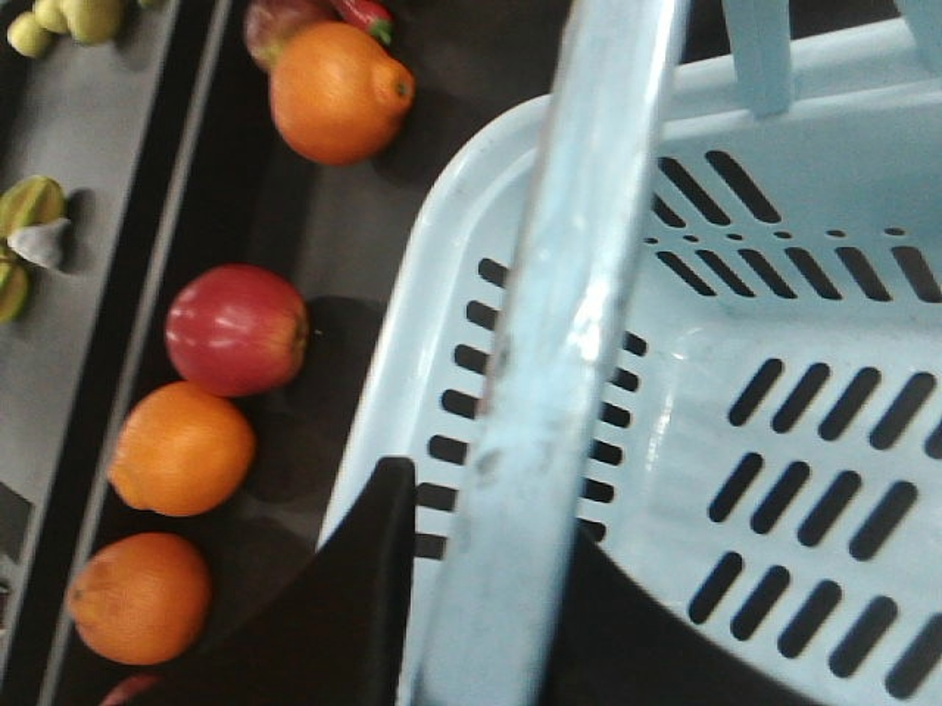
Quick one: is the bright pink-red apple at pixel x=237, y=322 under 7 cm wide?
No
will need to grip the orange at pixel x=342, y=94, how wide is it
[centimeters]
8.8 cm
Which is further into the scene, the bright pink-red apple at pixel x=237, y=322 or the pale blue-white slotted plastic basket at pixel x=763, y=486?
The bright pink-red apple
